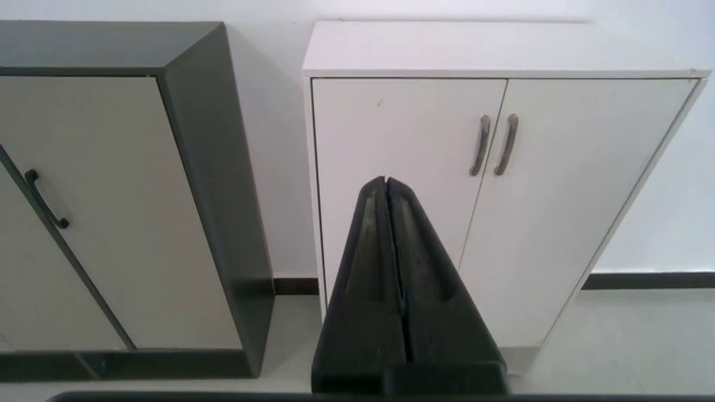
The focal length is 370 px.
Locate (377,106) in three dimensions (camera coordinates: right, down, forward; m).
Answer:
(0.031, -0.131, 0.508)

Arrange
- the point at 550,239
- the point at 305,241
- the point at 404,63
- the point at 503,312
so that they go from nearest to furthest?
the point at 404,63 → the point at 550,239 → the point at 503,312 → the point at 305,241

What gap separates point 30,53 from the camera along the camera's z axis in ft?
1.774

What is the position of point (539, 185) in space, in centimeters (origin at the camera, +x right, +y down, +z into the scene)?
(29.8, -2.9, 60.4)

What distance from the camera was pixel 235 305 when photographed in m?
0.795

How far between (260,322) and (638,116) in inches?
36.56

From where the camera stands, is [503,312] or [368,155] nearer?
[368,155]

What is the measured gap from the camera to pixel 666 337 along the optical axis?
1.093 meters

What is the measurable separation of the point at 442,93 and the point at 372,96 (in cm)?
9.4

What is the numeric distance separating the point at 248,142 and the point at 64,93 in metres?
0.406

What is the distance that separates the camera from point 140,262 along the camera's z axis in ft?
2.295

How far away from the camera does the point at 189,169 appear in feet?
1.868

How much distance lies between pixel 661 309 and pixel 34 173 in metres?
1.594

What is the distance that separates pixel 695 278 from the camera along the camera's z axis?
4.038 ft

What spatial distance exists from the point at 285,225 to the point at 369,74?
64.6 cm

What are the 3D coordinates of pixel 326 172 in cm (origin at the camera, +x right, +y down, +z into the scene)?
(-4.2, -4.8, 57.2)

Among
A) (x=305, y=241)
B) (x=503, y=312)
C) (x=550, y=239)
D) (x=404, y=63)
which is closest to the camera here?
(x=404, y=63)

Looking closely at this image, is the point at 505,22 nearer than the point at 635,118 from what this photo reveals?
No

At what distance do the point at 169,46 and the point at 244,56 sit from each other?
0.214m

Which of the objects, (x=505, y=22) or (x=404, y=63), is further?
(x=505, y=22)

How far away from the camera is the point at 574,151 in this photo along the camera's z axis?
0.564 meters

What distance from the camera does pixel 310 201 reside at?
99.7 centimetres

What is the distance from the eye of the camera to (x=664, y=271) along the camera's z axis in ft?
4.083
